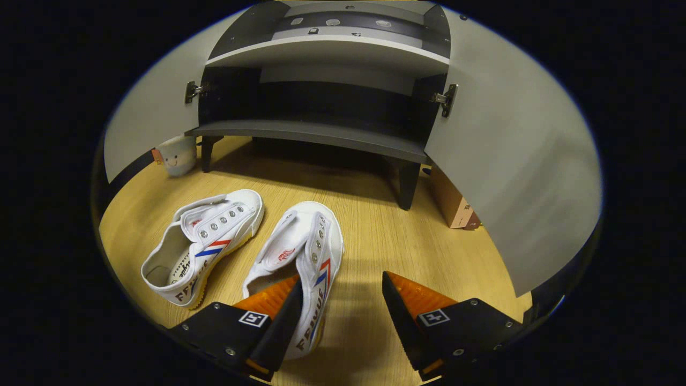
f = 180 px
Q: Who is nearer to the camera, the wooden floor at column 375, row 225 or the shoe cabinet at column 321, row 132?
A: The shoe cabinet is nearer.
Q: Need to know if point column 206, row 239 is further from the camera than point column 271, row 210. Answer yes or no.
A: no
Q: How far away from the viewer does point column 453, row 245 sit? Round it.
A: Maybe 27cm.
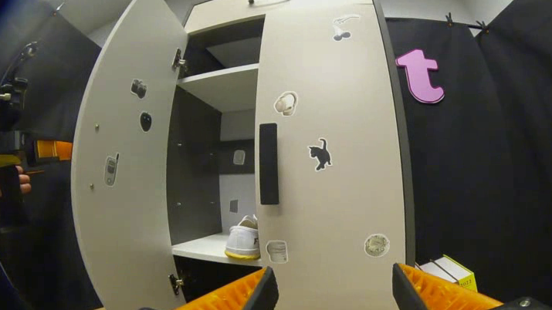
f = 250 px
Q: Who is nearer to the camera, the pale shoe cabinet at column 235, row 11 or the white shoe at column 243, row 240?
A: The white shoe is nearer.
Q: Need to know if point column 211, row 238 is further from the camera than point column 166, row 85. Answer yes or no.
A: yes
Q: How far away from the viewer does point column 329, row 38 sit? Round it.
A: Maybe 46cm.
